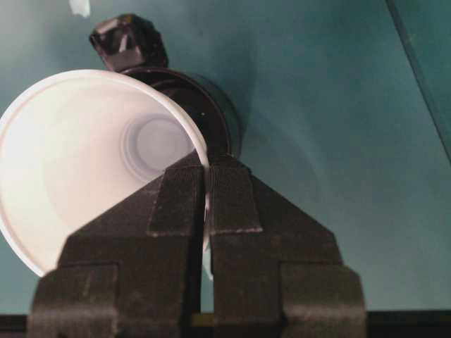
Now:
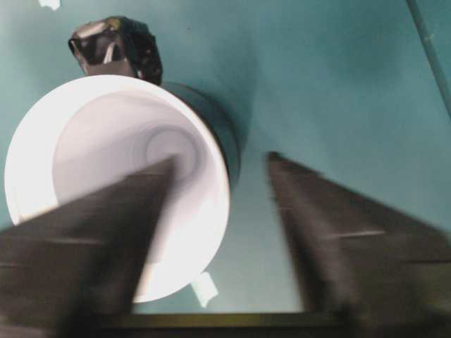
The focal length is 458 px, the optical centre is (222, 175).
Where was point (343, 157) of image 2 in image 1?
[330, 145]
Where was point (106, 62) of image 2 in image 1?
[121, 51]
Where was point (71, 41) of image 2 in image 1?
[92, 36]
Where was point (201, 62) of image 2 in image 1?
[206, 57]
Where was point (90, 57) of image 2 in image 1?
[108, 48]
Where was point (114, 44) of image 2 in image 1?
[127, 35]
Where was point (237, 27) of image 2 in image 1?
[238, 26]
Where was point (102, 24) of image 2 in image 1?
[116, 20]
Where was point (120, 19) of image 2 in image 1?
[131, 16]
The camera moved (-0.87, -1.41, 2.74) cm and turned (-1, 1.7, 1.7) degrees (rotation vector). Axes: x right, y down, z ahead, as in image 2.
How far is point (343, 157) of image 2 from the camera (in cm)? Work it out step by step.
Same point in image 1: (330, 145)
Lens distortion: small
With the camera's turn undone = (330, 145) rotated by (1, -1.7, -1.7) degrees = (315, 134)
Parallax in x = 315 − 343 = -28 px
Pixels from centre = 315 − 222 = 93 px
Depth = (focal length × move right − pixels from centre × move ahead) / parallax = (458 × (-0.87) − 93 × 2.74) / (-28) = (-398.46 − 254.82) / (-28) = -653.28 / (-28) = 23.3 cm
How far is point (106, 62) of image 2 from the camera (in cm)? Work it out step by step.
Same point in image 1: (121, 51)
Lens distortion: small
With the camera's turn undone = (121, 51) rotated by (1, -1.7, -1.7) degrees = (102, 45)
Parallax in y = 45 − 62 = -17 px
Pixels from centre = 45 − 175 = -130 px
Depth = (focal length × move down − pixels from centre × move ahead) / parallax = (458 × (-1.41) − (-130) × 2.74) / (-17) = (-645.78 − (-356.2)) / (-17) = -289.58 / (-17) = 17.0 cm
